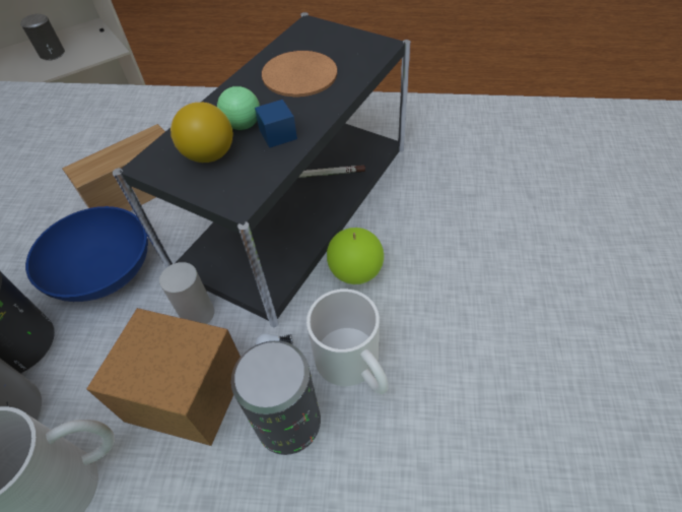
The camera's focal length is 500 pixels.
<question>Quick one: depth of the ball at 239,107?
A: 18.6 centimetres
B: 50.5 centimetres
C: 30.7 centimetres</question>
<answer>B: 50.5 centimetres</answer>
<question>Quick one: depth of the bowl at 87,254?
A: 67.0 centimetres
B: 119.6 centimetres</question>
<answer>A: 67.0 centimetres</answer>
<question>Quick one: depth of the point at 360,188?
A: 70.2 centimetres
B: 279.7 centimetres
C: 140.2 centimetres
D: 35.2 centimetres</question>
<answer>A: 70.2 centimetres</answer>
<question>Quick one: depth of the point at 354,333?
A: 93.5 centimetres
B: 151.3 centimetres
C: 57.8 centimetres
D: 35.7 centimetres</question>
<answer>C: 57.8 centimetres</answer>
<question>Quick one: depth of the mug at 345,330?
A: 28.5 centimetres
B: 6.9 centimetres
C: 14.0 centimetres
D: 58.1 centimetres</question>
<answer>D: 58.1 centimetres</answer>
